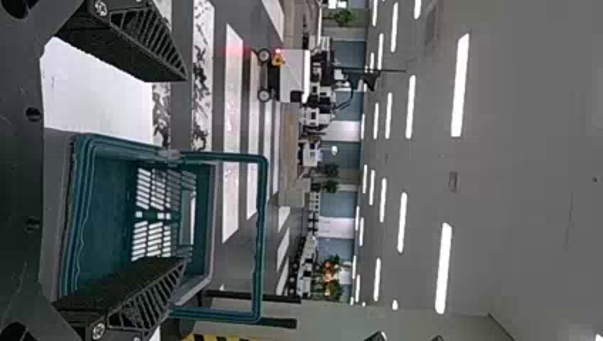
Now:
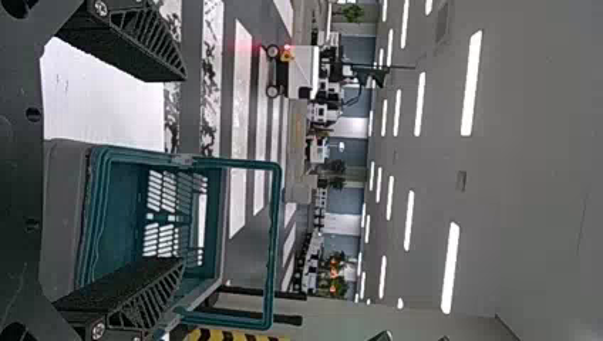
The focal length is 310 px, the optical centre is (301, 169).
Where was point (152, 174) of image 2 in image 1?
[141, 171]
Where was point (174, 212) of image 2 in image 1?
[163, 209]
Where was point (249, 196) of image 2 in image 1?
[242, 202]
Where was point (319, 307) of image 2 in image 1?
[313, 310]
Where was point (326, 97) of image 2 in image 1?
[318, 101]
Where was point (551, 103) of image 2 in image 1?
[537, 103]
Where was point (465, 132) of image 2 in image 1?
[455, 133]
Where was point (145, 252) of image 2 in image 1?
[134, 250]
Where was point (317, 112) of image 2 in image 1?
[310, 116]
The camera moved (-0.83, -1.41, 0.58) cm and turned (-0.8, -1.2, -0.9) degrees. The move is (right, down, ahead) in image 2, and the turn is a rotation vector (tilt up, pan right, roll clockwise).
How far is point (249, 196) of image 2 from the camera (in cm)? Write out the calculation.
Match in image 1: (242, 202)
Lens distortion: small
Corrected for the turn = (242, 202) rotated by (0.8, 1.2, 0.9) degrees = (248, 197)
Disparity in x = 248 - 249 = -1 px, too small to triangulate
Depth ≈ 393.6 cm
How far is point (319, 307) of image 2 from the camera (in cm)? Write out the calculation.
Match in image 1: (313, 310)
Lens distortion: small
Corrected for the turn = (313, 310) rotated by (0.8, 1.2, 0.9) degrees = (317, 305)
Disparity in x = 317 - 319 = -2 px, too small to triangulate
Depth ≈ 292.7 cm
